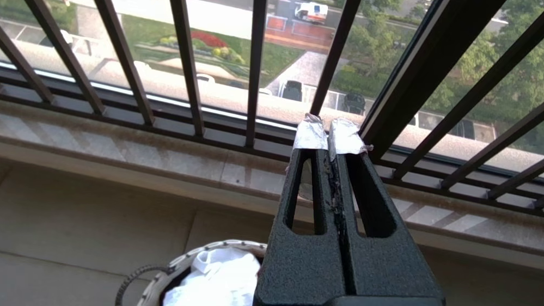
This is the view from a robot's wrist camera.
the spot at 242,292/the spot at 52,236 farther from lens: The spot at 52,236.
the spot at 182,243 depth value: 896 millimeters.
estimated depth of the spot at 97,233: 899 millimeters.
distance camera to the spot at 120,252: 884 millimeters.
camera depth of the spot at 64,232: 899 millimeters.
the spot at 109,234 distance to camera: 899 millimeters.
